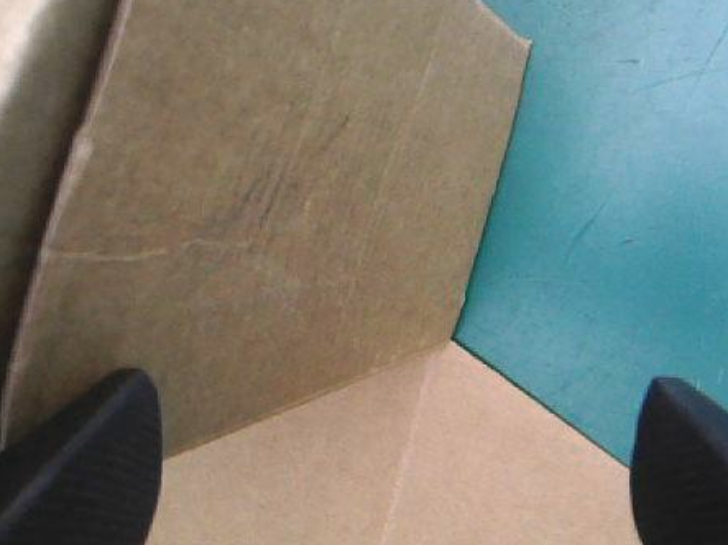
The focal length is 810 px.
how far is pixel (2, 473) from pixel (235, 5) in real life
Round it. -> 7 cm
how far is pixel (368, 335) from pixel (15, 453) in real life
Round it. -> 12 cm
how far is pixel (391, 325) from pixel (145, 419) in real life
Round it. -> 11 cm
